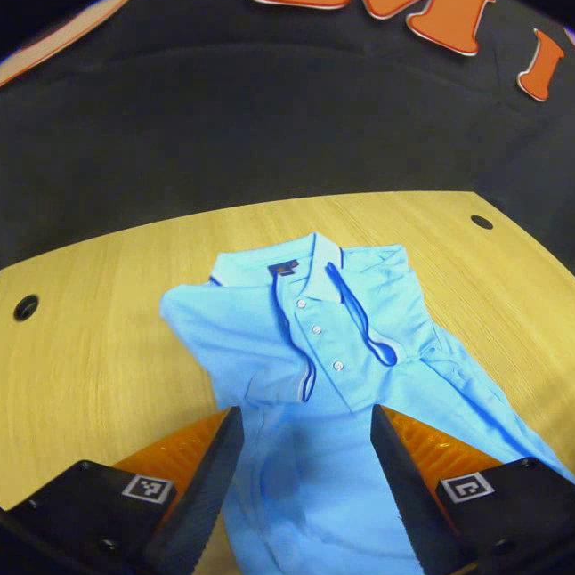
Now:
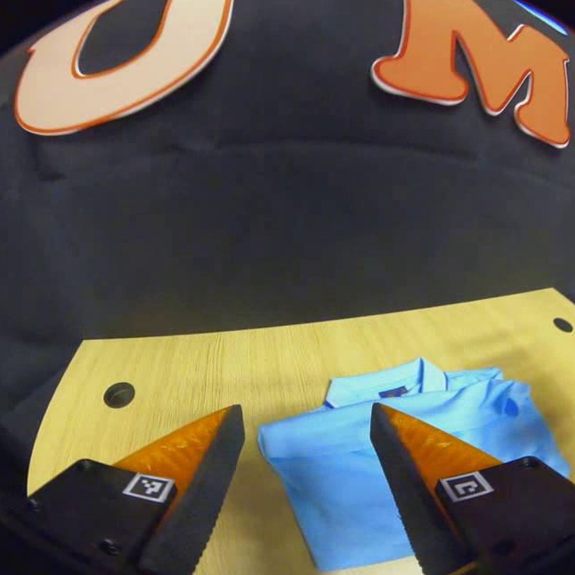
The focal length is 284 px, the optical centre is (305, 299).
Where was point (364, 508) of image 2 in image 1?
[248, 389]
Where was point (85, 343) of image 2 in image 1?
[1, 272]
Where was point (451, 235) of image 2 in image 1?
[340, 113]
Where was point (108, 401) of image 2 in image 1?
[17, 317]
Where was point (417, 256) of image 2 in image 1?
[305, 134]
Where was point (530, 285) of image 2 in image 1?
[447, 182]
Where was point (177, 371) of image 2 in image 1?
[78, 273]
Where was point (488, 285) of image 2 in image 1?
[395, 174]
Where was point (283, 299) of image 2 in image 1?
[171, 186]
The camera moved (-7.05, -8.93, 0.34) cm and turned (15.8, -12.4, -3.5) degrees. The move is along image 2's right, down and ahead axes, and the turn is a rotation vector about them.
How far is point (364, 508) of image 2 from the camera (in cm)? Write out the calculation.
In image 1: (248, 389)
Lens distortion: too large to triangulate
Depth by eye ≈ 21.2 cm
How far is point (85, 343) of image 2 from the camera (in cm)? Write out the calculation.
In image 1: (1, 272)
Lens distortion: too large to triangulate
Depth by eye ≈ 43.9 cm
